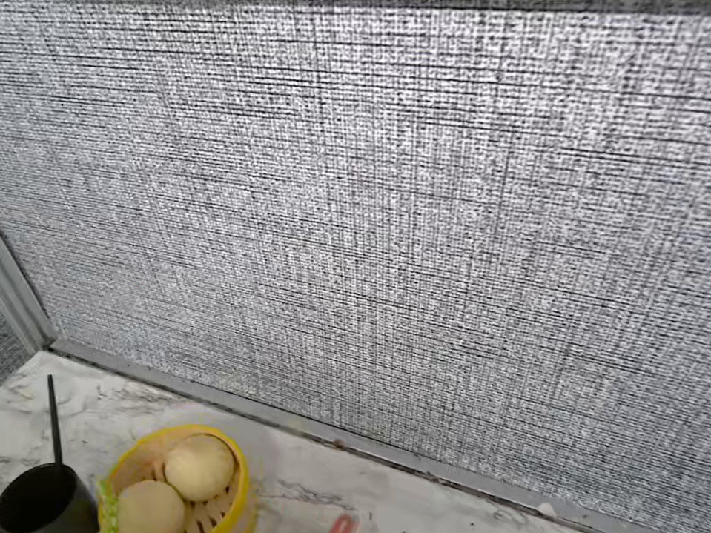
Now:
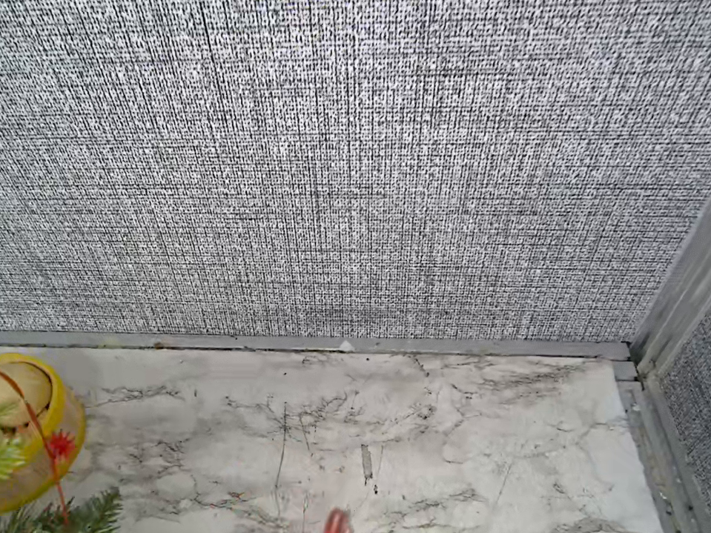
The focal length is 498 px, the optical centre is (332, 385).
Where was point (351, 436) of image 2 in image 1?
out of view
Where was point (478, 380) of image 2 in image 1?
out of view
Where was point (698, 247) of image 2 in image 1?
out of view
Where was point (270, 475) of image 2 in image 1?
out of view
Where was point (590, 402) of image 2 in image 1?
out of view
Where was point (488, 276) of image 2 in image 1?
out of view
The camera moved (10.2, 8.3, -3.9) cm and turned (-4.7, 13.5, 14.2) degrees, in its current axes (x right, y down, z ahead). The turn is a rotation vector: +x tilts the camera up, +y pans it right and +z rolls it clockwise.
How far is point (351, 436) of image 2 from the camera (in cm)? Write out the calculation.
In image 1: out of view, so can't triangulate
Depth ≈ 57.5 cm
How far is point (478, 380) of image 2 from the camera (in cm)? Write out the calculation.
In image 1: out of view, so can't triangulate
Depth ≈ 60.7 cm
